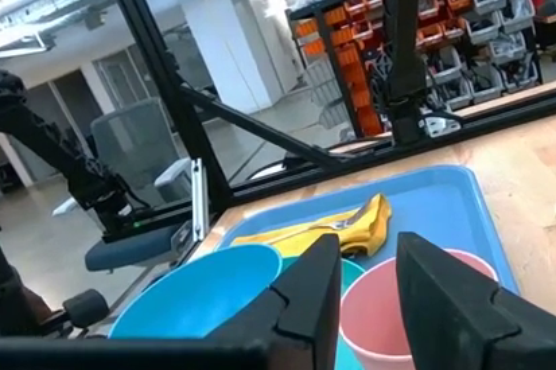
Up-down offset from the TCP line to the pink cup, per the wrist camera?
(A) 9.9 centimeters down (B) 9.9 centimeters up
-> (A)
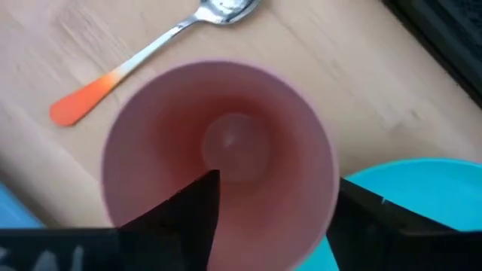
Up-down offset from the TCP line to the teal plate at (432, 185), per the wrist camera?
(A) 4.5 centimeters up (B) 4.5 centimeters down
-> (B)
